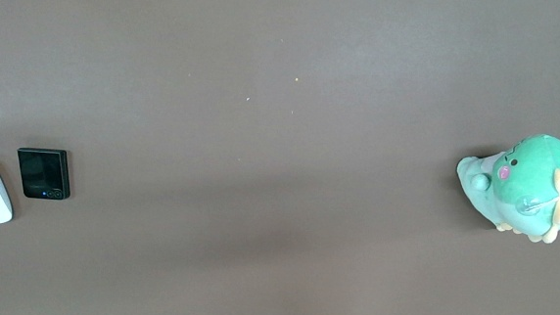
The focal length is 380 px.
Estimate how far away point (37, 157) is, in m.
0.621
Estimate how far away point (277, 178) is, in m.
0.625
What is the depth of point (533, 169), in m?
0.439
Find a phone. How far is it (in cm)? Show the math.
Location: (44, 172)
Endpoints: (44, 149), (44, 199)
Apparent size = 199 - 149 = 50 px
Actual size ≈ 8.6 cm
Depth = focal length · actual size / apparent size = 380 · 8.6 / 50 = 65.4 cm
